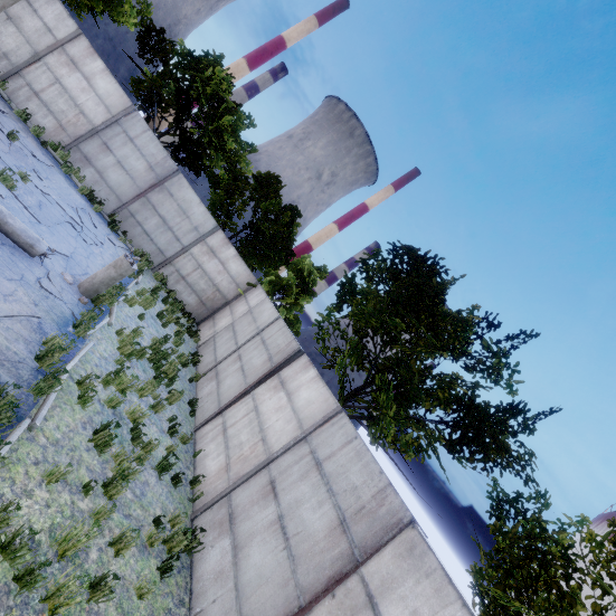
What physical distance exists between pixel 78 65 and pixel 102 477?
610 inches

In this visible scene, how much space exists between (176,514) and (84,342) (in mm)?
4052

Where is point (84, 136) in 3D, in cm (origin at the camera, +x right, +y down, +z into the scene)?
(-906, -695, 1435)

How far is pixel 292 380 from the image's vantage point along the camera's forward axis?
30.8 ft

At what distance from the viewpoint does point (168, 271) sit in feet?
55.1

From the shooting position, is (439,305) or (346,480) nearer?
(346,480)

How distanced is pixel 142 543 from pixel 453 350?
721 cm

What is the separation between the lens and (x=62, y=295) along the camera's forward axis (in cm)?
814

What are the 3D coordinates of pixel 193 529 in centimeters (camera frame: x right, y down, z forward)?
(-207, 400, 658)

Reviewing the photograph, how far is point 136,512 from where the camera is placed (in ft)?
19.8

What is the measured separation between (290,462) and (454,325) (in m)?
5.72

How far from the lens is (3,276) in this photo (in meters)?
6.71

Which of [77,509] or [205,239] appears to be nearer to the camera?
[77,509]

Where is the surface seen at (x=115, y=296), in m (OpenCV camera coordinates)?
(-5.55, -0.34, 10.33)

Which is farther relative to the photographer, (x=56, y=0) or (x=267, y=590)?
(x=56, y=0)

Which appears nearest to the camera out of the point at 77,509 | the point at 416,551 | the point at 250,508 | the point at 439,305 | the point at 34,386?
the point at 416,551

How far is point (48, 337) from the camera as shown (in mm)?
6601

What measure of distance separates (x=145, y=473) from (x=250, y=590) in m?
2.88

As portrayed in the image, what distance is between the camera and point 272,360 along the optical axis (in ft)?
34.8

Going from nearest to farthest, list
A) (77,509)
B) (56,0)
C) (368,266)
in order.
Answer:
1. (77,509)
2. (368,266)
3. (56,0)

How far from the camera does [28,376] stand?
18.8 ft

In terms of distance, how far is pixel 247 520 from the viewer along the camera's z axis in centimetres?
654

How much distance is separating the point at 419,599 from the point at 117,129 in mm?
17723
